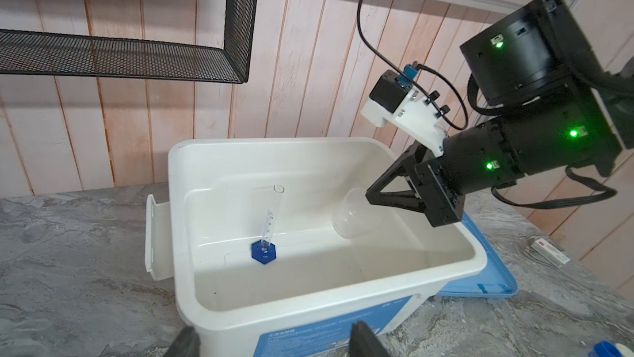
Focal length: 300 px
The blue cap @ (x=605, y=354) lies roughly 36.7 cm from the fingertips.
The gap between the jaw tips and the white bin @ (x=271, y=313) is about 14.9 cm.
